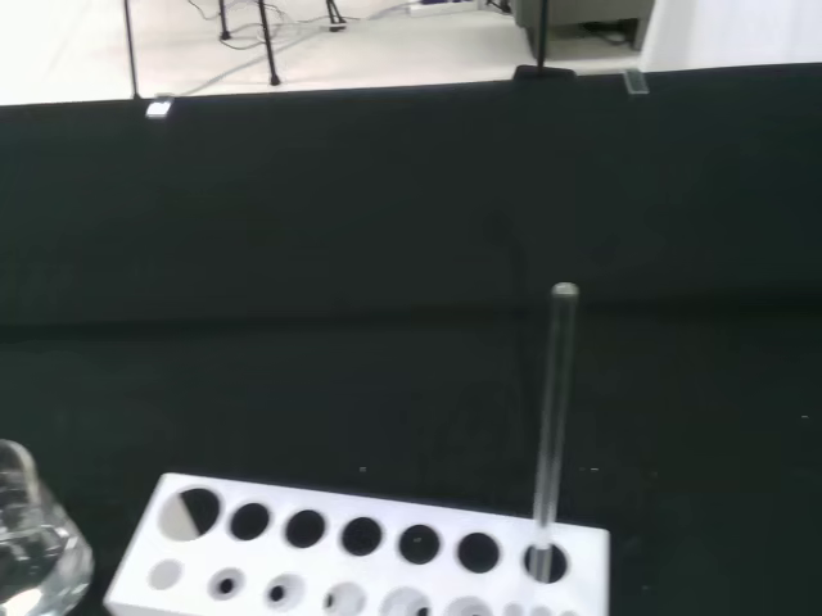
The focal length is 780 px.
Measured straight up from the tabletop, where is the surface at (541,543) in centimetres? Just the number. 9.0
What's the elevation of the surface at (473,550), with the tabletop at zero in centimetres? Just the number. 7.3
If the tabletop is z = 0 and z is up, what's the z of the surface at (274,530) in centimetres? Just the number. 8.8
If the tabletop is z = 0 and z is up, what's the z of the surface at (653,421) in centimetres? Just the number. 0.0
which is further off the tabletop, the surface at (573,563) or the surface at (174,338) surface at (573,563)
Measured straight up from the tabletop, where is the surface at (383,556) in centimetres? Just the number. 8.7
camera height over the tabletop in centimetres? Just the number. 43.8
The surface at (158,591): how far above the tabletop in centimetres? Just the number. 8.7
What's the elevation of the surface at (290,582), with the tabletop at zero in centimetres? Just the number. 8.3
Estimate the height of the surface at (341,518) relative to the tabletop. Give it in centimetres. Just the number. 8.7
